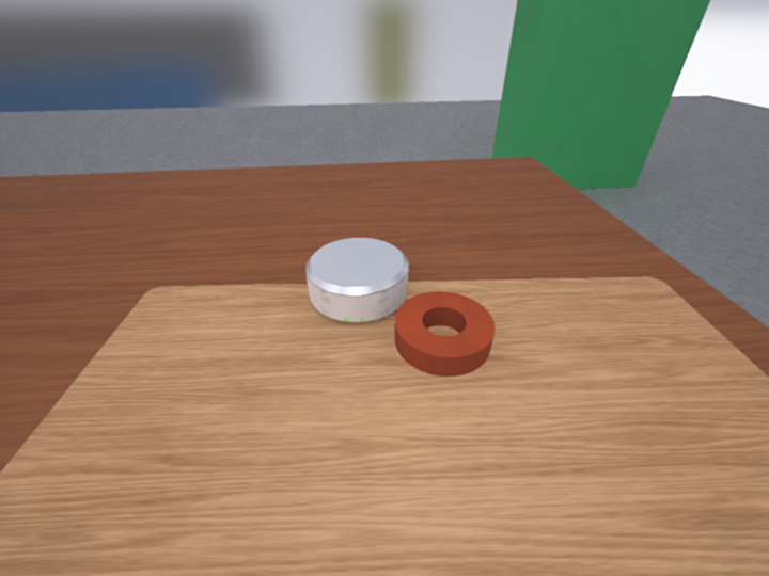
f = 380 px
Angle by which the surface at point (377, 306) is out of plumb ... 0 deg
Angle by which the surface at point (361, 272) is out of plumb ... 90 deg
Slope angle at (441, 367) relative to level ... 90 deg
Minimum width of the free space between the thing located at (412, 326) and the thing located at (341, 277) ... 0.009 m
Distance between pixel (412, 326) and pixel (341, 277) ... 0.068 m
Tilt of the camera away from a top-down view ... 54 deg
